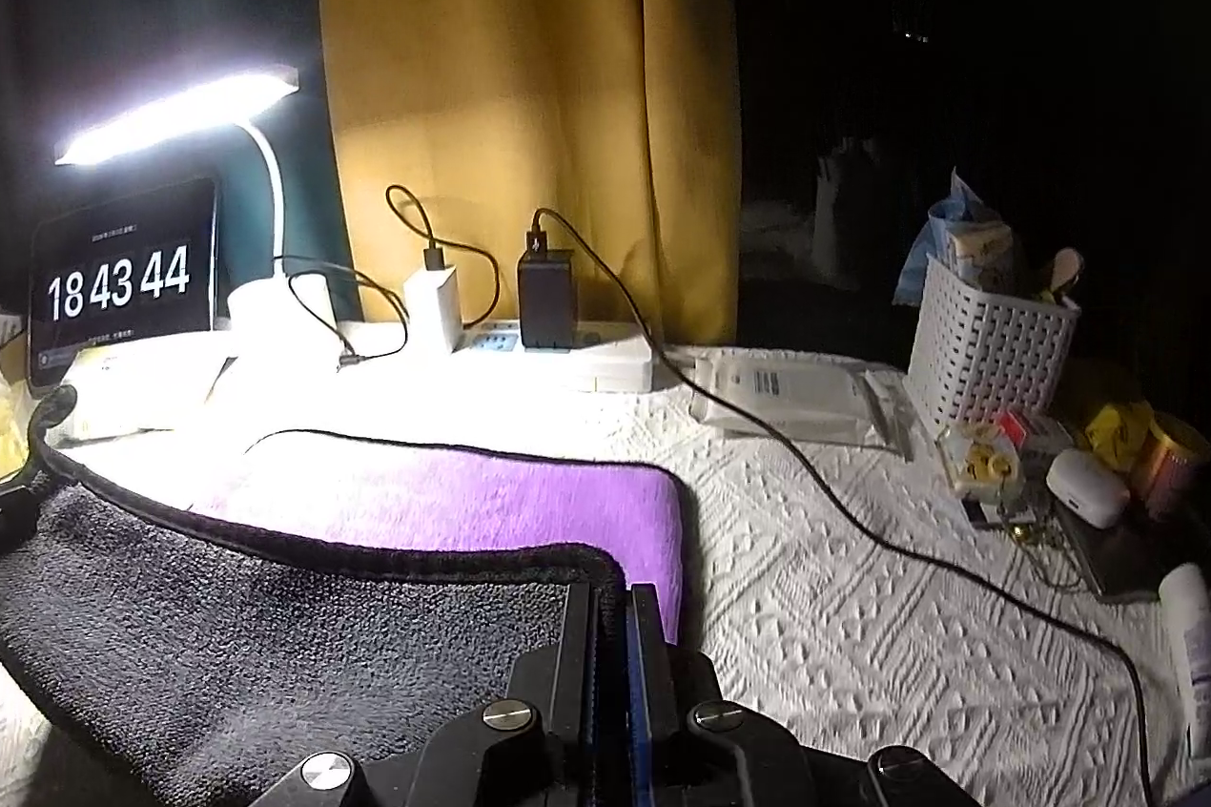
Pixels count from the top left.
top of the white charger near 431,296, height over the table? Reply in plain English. It reaches 8cm.
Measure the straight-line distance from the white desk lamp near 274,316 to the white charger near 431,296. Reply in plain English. It comes to 15cm.
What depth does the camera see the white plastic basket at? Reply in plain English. That's 33cm.
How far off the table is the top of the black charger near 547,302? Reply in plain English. Its top is 10cm up.
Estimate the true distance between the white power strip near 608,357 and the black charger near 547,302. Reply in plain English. My estimate is 6cm.
